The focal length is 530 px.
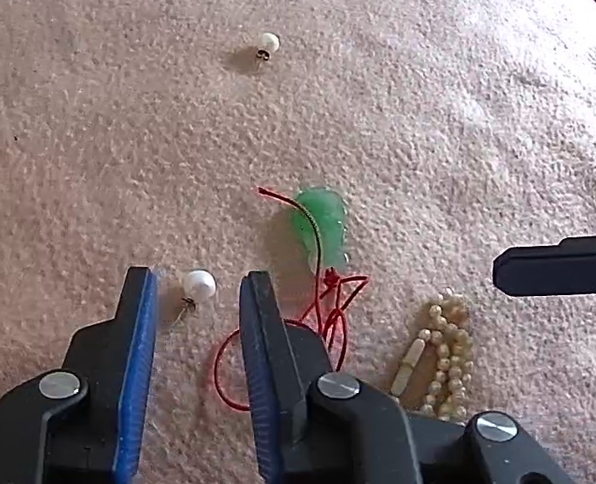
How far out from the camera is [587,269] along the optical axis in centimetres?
15.1

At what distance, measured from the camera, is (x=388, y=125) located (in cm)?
19.7

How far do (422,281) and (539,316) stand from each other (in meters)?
0.052

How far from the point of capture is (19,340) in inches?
4.80

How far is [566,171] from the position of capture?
0.729ft

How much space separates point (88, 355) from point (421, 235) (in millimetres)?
123

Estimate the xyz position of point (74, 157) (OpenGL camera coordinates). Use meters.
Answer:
(-0.069, 0.025, -0.151)

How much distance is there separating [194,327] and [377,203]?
0.077 m

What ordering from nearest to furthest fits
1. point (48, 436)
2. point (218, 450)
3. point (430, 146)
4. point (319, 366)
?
1. point (48, 436)
2. point (319, 366)
3. point (218, 450)
4. point (430, 146)

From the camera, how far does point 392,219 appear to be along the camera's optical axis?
17.9 centimetres

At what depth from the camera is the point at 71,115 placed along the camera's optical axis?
158 millimetres

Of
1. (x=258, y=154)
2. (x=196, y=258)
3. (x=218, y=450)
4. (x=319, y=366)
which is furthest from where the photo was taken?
(x=258, y=154)

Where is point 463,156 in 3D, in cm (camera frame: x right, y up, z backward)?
(6.8, 3.2, -20.4)

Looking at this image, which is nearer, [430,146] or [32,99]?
[32,99]

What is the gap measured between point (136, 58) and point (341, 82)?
0.265 ft

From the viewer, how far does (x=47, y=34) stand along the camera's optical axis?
17.1cm

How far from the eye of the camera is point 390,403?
0.272ft

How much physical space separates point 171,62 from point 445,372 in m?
0.143

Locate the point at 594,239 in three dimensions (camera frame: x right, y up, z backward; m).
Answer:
(0.099, -0.003, -0.155)

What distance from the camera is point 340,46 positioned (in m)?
0.212

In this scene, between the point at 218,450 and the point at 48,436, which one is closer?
the point at 48,436

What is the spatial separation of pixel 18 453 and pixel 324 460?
0.044 metres

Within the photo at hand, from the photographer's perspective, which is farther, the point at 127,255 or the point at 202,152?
the point at 202,152
